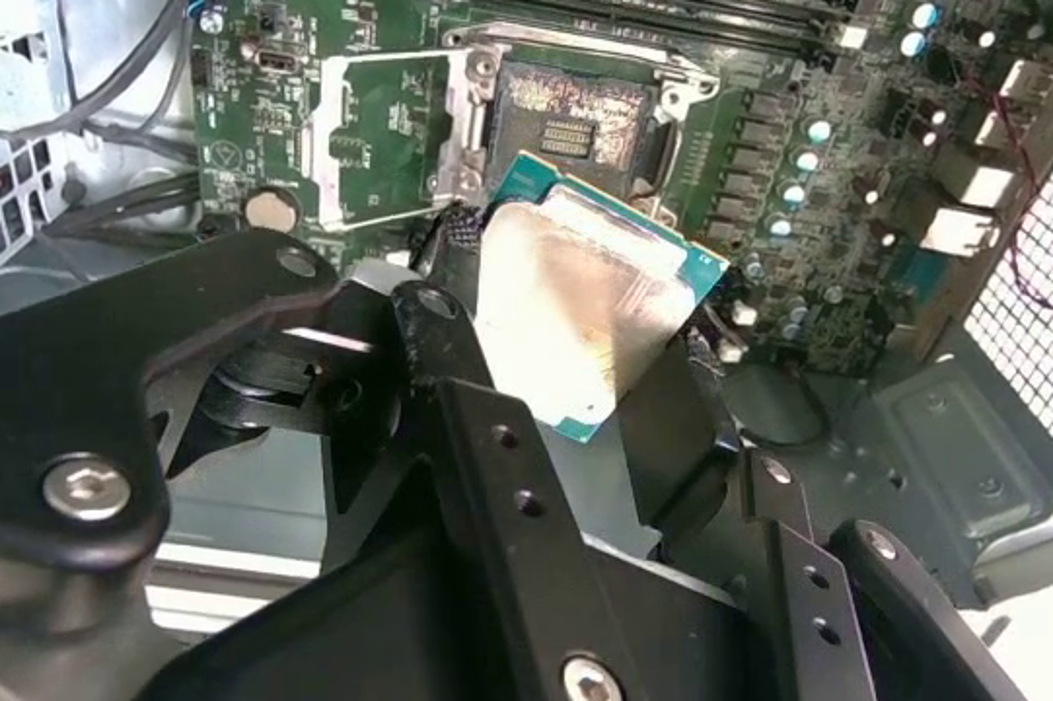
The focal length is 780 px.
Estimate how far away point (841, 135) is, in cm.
29.5
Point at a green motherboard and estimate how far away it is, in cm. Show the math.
Location: (726, 57)
Edge pixels: (199, 132), (952, 132)
Size in the image = 952 - 199 = 753 px
Real size ≈ 28.9 cm
Depth = focal length × real size / size in the image = 780 × 28.9 / 753 = 29.9 cm
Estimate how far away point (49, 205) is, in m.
0.317
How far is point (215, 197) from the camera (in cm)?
31.6
